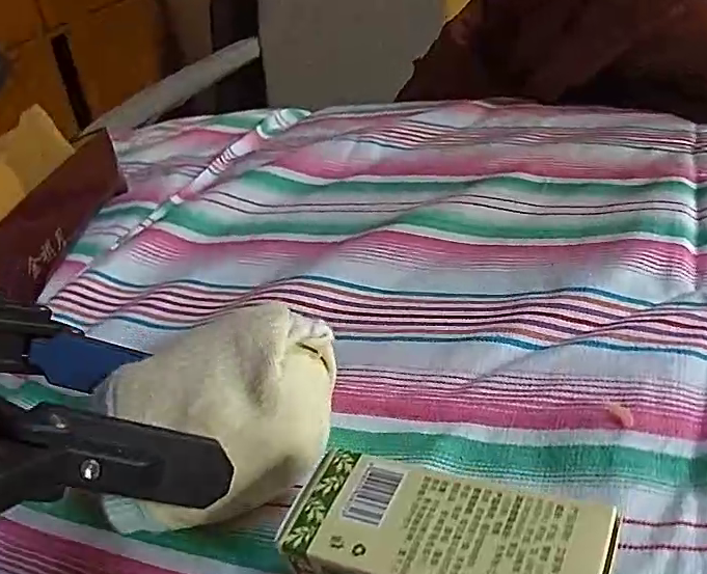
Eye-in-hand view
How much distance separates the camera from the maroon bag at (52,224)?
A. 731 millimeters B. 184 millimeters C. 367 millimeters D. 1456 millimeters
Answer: C.
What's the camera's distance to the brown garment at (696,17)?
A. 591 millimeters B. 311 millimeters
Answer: B.
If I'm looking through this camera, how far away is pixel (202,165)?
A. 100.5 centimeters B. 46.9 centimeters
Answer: B.
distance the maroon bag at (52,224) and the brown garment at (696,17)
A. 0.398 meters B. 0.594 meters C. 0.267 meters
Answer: A.
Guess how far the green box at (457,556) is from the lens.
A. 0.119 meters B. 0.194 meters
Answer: A.
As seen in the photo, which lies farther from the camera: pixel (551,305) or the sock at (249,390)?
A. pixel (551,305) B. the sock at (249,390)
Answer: A.
